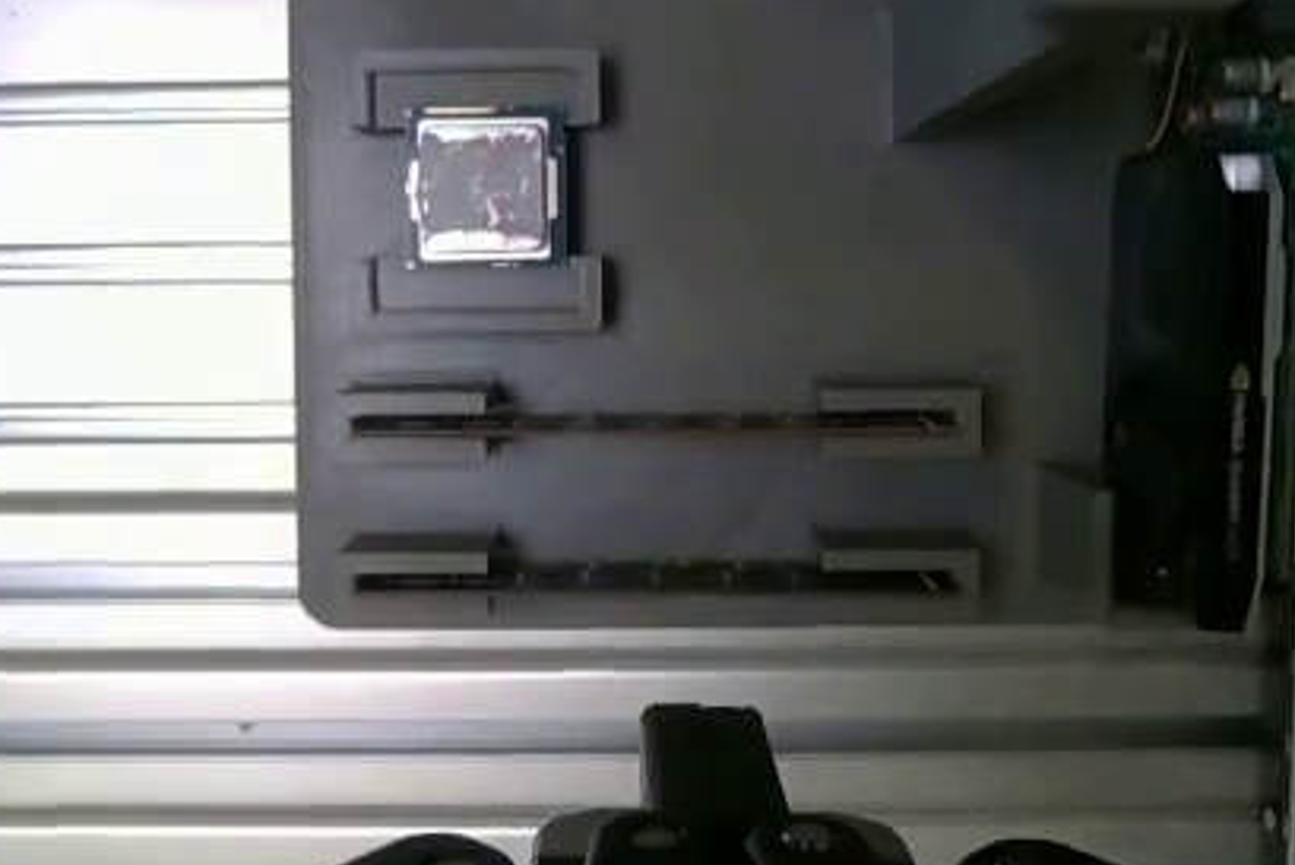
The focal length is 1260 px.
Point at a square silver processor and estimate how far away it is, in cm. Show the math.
Pixel: (482, 179)
Opposite edges: (406, 188), (562, 188)
Size in pixels = 562 - 406 = 156 px
Actual size ~ 3.5 cm
Distance from the camera = focal length * actual size / size in pixels = 1260 * 3.5 / 156 = 28.3 cm
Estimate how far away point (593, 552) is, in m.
0.30
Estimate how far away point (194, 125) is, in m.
0.30
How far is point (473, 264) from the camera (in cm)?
28.7
